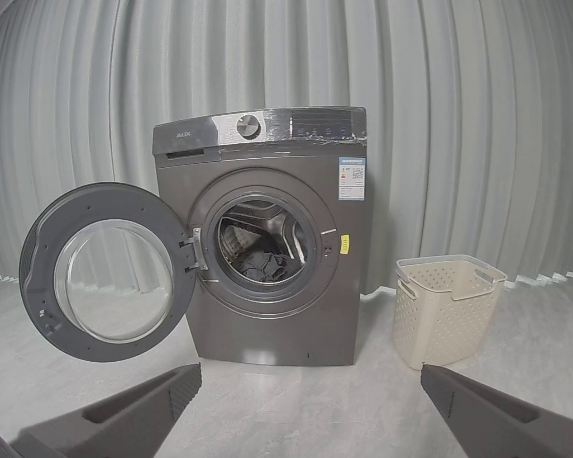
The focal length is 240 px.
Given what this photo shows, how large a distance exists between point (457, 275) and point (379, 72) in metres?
0.974

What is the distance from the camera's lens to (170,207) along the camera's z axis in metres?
0.661

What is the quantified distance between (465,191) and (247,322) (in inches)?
48.54

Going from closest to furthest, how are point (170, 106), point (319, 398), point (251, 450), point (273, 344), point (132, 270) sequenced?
1. point (251, 450)
2. point (319, 398)
3. point (273, 344)
4. point (170, 106)
5. point (132, 270)

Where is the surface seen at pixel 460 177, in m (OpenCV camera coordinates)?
(0.903, -0.289, 1.033)

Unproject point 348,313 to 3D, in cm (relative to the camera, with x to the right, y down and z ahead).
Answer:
(18.9, 26.0, 67.5)

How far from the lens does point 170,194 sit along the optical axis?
650mm

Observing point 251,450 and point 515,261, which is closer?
point 251,450

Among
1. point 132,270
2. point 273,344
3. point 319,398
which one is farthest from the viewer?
point 132,270

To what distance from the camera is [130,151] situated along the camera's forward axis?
1.155m

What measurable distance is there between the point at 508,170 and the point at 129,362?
2.083 m

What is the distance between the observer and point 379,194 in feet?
3.597

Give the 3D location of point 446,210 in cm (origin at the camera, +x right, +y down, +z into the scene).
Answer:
(83.2, -10.9, 107.4)

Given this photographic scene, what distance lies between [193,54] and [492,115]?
158.6cm

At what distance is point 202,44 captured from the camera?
3.164 ft

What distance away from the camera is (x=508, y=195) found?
3.231 feet

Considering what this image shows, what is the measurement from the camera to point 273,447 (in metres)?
0.474

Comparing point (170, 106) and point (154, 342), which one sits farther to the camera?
point (170, 106)

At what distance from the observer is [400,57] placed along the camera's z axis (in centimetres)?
92.2

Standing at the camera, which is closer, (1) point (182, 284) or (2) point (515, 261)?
(1) point (182, 284)

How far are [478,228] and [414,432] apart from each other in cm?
111.6

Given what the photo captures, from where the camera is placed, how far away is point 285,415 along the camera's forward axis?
1.884 ft

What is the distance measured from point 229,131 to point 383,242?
3.061 feet
